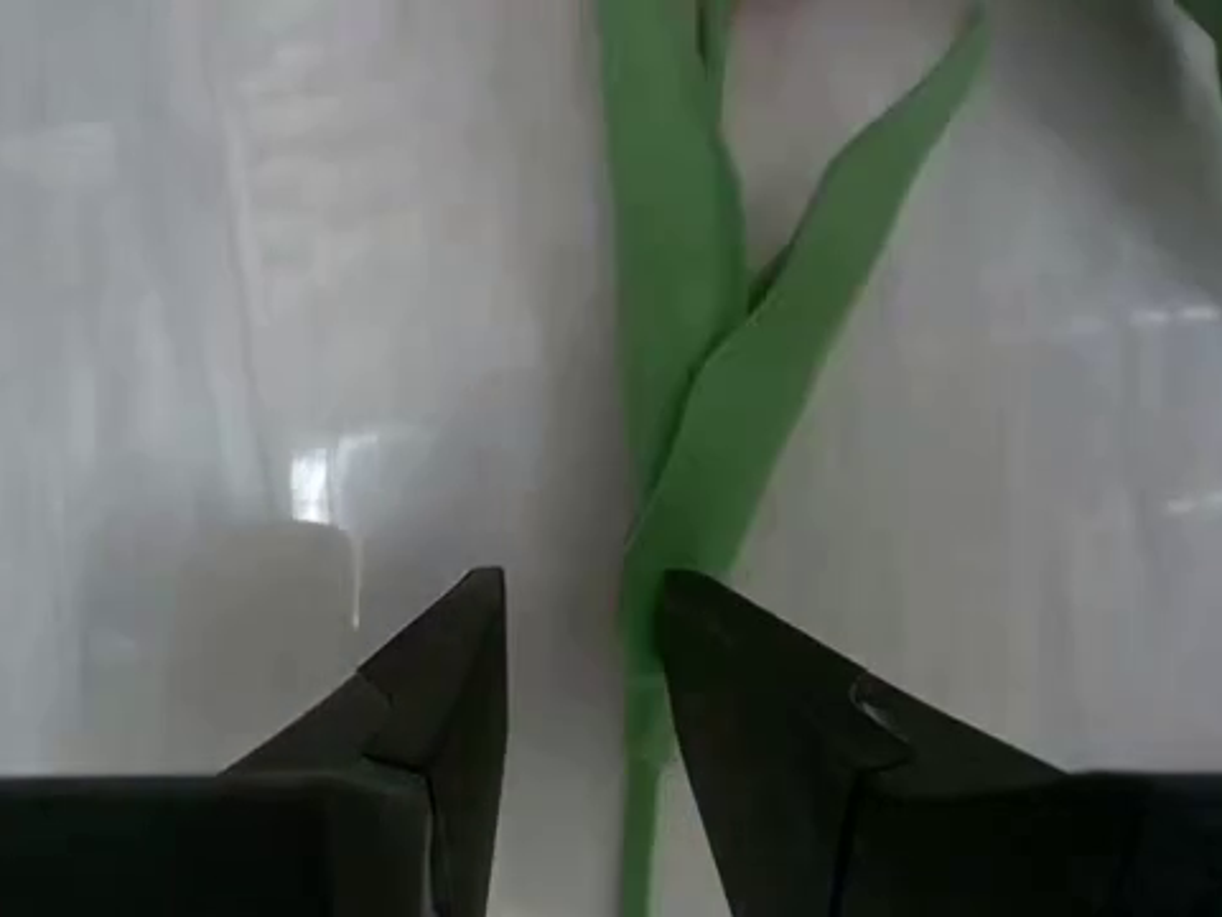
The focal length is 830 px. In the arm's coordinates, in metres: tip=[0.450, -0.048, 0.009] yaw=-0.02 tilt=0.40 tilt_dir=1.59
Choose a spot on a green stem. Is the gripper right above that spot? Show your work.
Green stem: at (642, 770)
Where the gripper would land: (580, 599)
Offset right in the image ≈ 0.008 m
Offset up in the image ≈ -0.025 m
Image right, in the arm's axes = (cos(yaw), sin(yaw)) = (cos(-0.02), sin(-0.02)) = (1.000, -0.020)
Image up, in the arm's axes = (-sin(yaw), cos(yaw)) = (0.020, 1.000)
Move = offset right × image right + offset up × image up = 0.008 × (1.000, -0.020) + (-0.025) × (0.020, 1.000) = (0.007, -0.025) m
Target = tip + move = (0.450, -0.048) + (0.007, -0.025) = (0.457, -0.073) m
Length of the move = √(0.007² + (-0.025)²) = 0.026 m
Lined up (within 0.02 m)? 0.026 ≥ 0.02, so no
